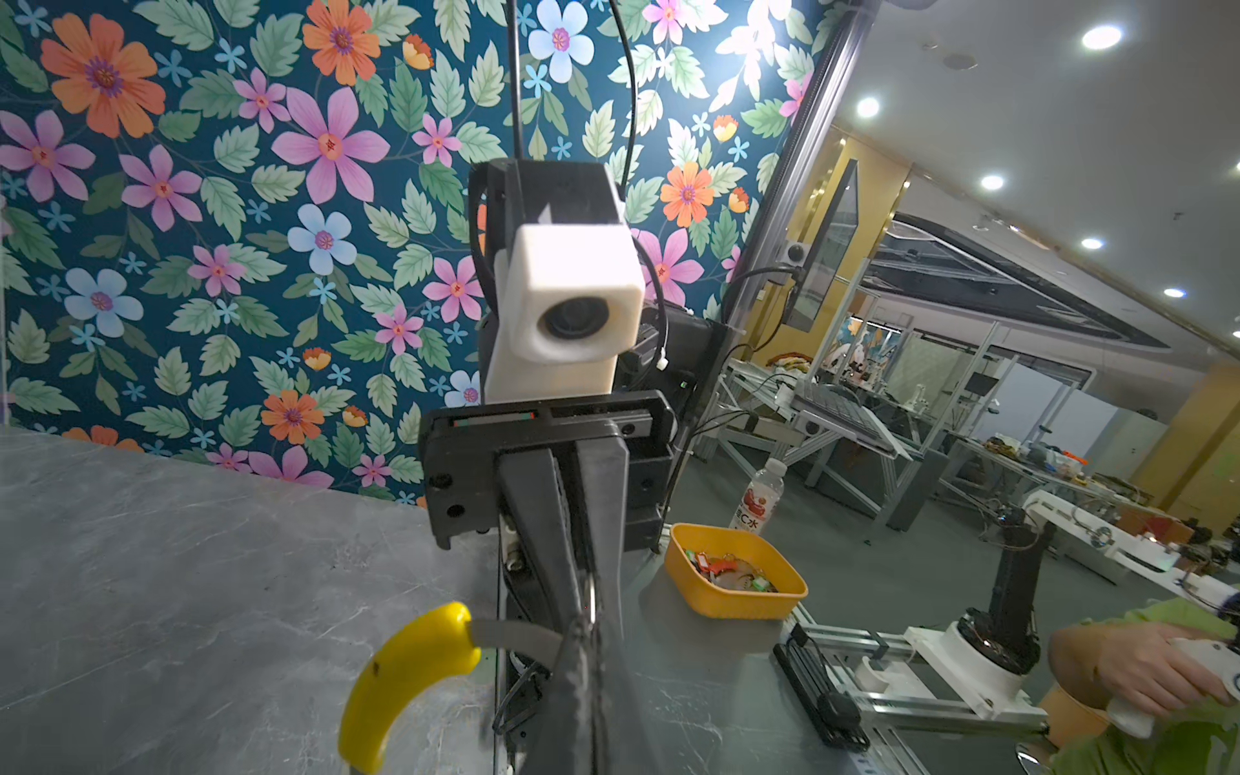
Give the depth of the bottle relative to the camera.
0.909m.

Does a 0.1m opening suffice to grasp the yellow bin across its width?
No.

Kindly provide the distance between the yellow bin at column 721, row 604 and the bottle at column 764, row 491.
0.293m.

